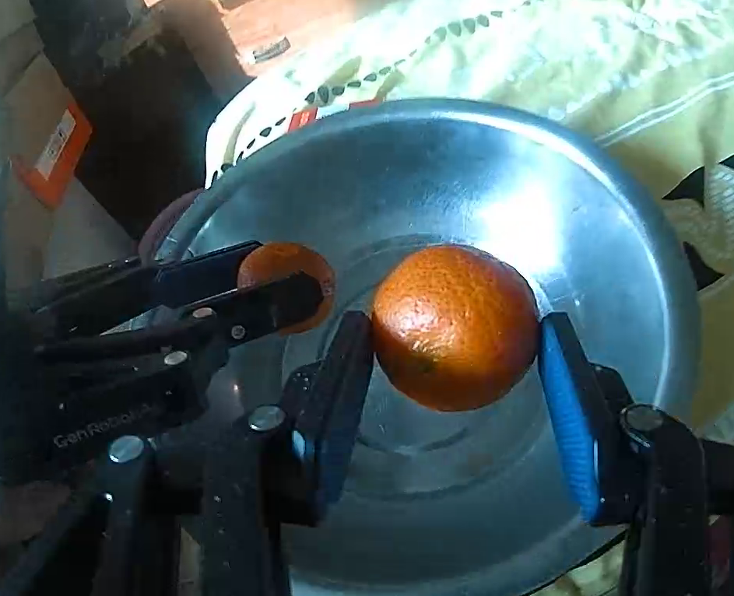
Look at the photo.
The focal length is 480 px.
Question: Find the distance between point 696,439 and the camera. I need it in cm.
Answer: approx. 6.4 cm

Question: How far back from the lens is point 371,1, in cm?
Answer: approx. 97.9 cm

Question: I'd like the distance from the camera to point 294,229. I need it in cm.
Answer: approx. 30.2 cm

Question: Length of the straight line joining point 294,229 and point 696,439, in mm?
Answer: approx. 267 mm

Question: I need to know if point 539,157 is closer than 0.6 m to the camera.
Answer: yes

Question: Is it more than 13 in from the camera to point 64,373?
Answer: no

